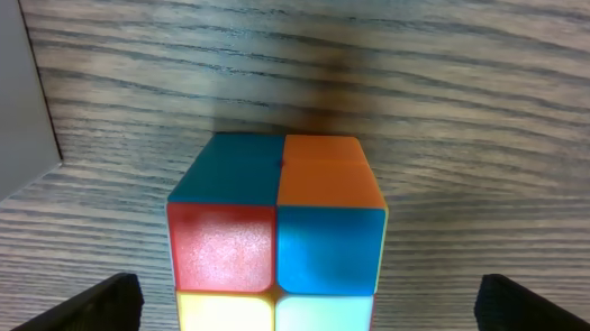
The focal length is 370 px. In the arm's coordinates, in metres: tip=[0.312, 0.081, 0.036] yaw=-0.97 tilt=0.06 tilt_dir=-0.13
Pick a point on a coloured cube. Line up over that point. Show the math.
Coloured cube: at (278, 208)
Spot straight below the gripper: (302, 295)
Offset right in the image ≈ -0.005 m
Offset up in the image ≈ 0.029 m
Image right, in the arm's axes = (cos(yaw), sin(yaw)) = (cos(-0.97), sin(-0.97)) = (0.565, -0.825)
Image up, in the arm's axes = (-sin(yaw), cos(yaw)) = (0.825, 0.565)
Move = offset right × image right + offset up × image up = -0.005 × (0.565, -0.825) + 0.029 × (0.825, 0.565) = (0.021, 0.021) m
Goal = tip + move = (0.312, 0.081) + (0.021, 0.021) = (0.333, 0.102) m
Length of the move = √(0.021² + 0.021²) = 0.030 m
Lined up before the move (within 0.02 m)? 0.030 ≥ 0.02, so no
